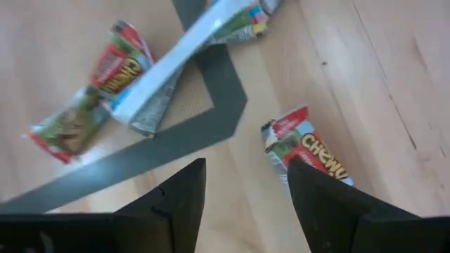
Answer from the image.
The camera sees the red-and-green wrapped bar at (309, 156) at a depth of 13 centimetres.
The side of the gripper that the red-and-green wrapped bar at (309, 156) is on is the right.
